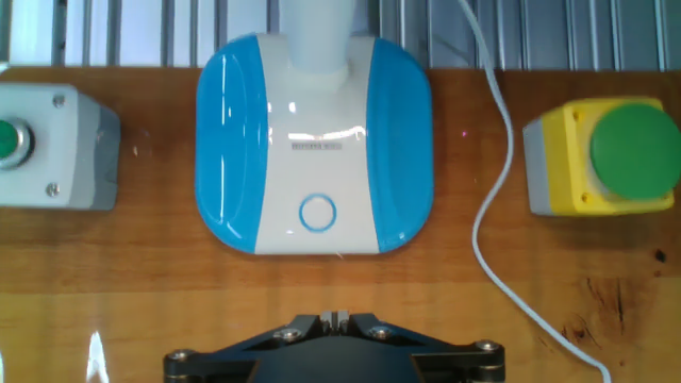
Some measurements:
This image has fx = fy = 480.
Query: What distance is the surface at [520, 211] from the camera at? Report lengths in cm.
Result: That's 37.3 cm.
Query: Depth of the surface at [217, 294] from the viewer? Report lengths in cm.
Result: The depth is 34.9 cm.
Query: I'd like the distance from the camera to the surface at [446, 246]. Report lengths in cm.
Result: Looks like 36.5 cm.
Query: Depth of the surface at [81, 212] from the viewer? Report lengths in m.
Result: Looks like 0.348 m.
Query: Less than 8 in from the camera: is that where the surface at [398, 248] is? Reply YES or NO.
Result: NO
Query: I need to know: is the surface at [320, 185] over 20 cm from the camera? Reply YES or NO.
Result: YES
